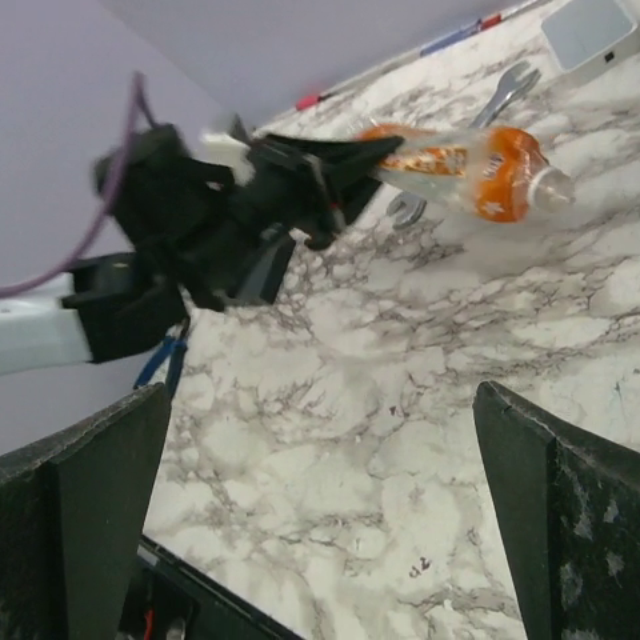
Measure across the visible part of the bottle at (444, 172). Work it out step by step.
Actual span ≈ 14.8 cm
Edges: (378, 171), (567, 176)
Apparent span = √((567 - 378)² + (176 - 171)²) = 189 px
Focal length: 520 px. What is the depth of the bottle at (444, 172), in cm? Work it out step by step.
Depth = focal length × actual span / apparent span = 520 × 14.8 / 189 = 40.7 cm
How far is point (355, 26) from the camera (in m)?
0.750
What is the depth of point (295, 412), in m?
0.576
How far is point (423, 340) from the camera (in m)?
0.499
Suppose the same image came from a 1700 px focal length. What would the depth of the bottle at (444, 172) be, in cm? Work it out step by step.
Depth = focal length × actual span / apparent span = 1700 × 14.8 / 189 = 133.1 cm
